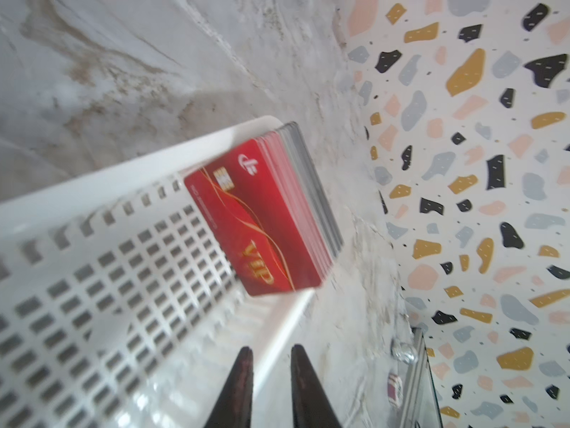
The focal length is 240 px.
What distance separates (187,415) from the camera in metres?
0.12

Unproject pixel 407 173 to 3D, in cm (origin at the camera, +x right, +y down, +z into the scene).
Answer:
(24.0, -7.4, 49.1)

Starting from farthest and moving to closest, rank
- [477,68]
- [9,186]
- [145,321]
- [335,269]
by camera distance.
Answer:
[477,68] → [335,269] → [145,321] → [9,186]

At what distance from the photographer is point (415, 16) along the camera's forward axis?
0.42 metres

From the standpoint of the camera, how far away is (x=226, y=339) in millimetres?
140

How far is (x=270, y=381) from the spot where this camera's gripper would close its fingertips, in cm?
10.0

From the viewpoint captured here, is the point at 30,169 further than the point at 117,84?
No

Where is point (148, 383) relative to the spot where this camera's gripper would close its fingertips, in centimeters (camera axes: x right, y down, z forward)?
(-5.9, 2.1, 1.4)

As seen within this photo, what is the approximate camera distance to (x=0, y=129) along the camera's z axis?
85 millimetres

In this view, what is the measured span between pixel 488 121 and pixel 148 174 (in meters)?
0.52

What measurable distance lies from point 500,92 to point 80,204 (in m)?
0.54

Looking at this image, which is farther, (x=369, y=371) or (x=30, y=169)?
(x=369, y=371)

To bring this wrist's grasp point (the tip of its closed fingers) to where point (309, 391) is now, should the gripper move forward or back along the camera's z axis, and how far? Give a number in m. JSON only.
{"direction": "back", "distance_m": 0.026}

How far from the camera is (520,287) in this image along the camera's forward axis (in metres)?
0.45

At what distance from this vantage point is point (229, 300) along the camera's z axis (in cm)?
15.2

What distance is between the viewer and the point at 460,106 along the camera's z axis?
1.395 ft

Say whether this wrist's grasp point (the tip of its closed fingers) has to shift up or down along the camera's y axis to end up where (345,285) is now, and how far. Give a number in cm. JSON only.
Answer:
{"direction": "down", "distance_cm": 2.7}

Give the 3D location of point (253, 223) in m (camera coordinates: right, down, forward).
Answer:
(-0.018, 0.005, 0.135)

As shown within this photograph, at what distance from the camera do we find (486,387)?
0.52 metres

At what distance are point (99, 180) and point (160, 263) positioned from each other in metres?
0.06

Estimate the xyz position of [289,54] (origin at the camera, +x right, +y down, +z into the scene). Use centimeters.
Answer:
(0.4, -16.1, 26.6)

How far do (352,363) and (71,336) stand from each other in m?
0.27

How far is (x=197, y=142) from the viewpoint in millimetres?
106

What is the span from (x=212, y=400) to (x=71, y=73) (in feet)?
0.56

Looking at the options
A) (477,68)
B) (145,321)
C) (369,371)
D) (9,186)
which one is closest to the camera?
(9,186)

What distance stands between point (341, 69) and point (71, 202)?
405mm
